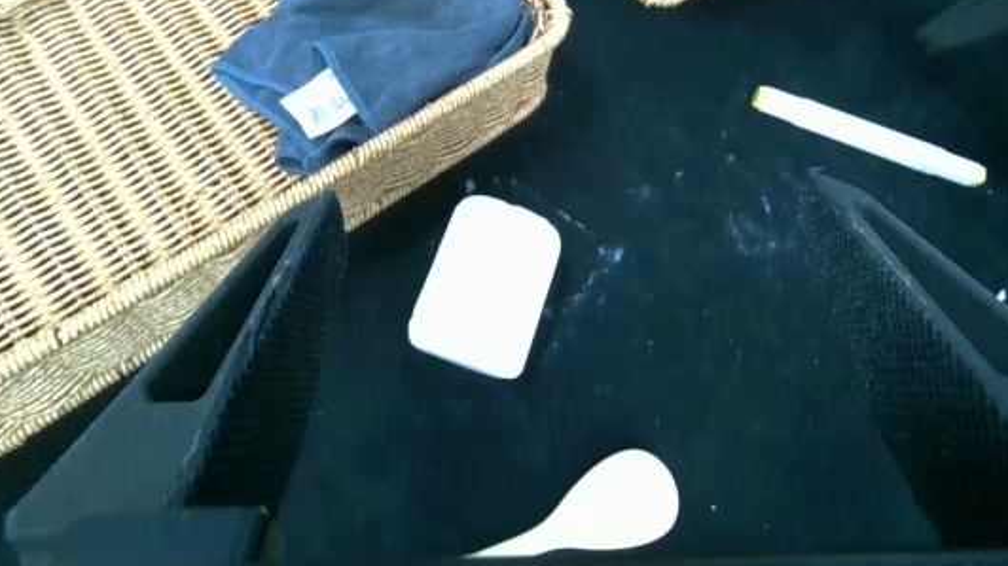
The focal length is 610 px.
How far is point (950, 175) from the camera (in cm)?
38.4
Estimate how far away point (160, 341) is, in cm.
28.3
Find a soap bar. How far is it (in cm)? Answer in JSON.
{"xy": [487, 284], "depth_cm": 30.5}
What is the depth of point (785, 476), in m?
0.31
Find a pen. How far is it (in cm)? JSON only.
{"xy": [868, 139], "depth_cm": 38.3}
